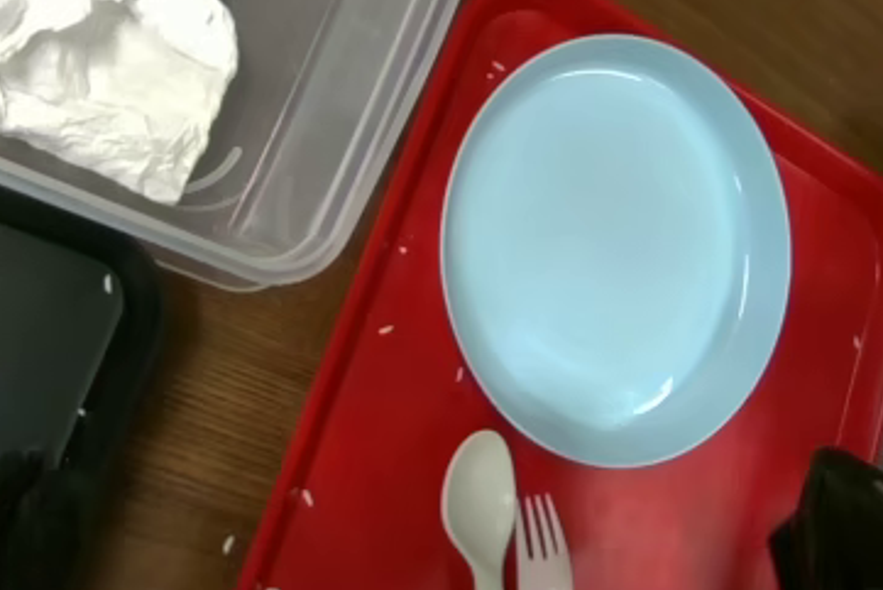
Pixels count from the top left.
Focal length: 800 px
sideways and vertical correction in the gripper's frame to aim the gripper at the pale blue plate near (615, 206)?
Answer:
right 7.9 centimeters, then down 8.6 centimeters
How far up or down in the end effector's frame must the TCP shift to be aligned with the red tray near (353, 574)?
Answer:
down 18.5 centimeters
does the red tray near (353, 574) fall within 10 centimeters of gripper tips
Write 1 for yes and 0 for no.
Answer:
0
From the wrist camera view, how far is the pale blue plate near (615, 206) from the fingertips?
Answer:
27.9 centimeters
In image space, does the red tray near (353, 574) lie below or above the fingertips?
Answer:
below
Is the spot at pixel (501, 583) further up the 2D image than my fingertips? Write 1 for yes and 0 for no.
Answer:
0
